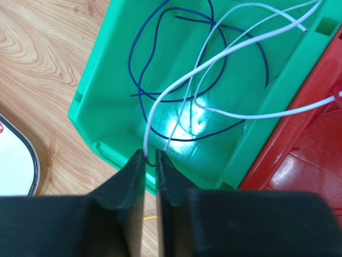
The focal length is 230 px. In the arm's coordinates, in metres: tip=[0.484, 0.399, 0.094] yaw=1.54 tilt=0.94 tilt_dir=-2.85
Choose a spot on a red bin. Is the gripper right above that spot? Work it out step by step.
Red bin: pixel (326, 176)
Spot straight below the gripper: (179, 145)
Gap right in the image ≈ 0.112 m
Gap up in the image ≈ -0.020 m
Image right, in the arm's axes = (cos(yaw), sin(yaw)) = (cos(1.54), sin(1.54)) = (0.031, 1.000)
Image up, in the arm's axes = (-sin(yaw), cos(yaw)) = (-1.000, 0.031)
Move = gap right * image right + gap up * image up = 0.112 * (0.031, 1.000) + (-0.020) * (-1.000, 0.031) = (0.023, 0.111) m
Goal = tip + move = (0.484, 0.399) + (0.023, 0.111) = (0.507, 0.510) m
Distance to move = sqrt(0.023^2 + 0.111^2) = 0.113 m
Lined up (within 0.02 m)? 0.113 >= 0.02, so no
